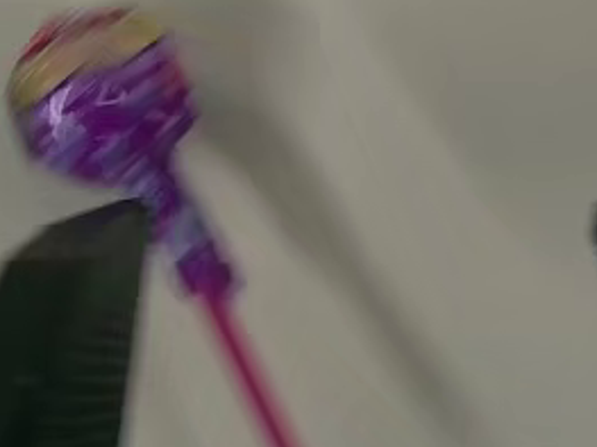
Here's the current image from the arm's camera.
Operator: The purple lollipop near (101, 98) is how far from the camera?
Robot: The depth is 5.1 in.
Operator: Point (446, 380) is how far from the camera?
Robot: The depth is 5.8 in.
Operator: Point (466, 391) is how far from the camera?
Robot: The depth is 5.7 in.
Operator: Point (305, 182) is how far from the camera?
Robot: The depth is 5.9 in.
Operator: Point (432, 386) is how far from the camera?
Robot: The depth is 5.8 in.
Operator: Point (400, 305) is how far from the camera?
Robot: The depth is 5.9 in.
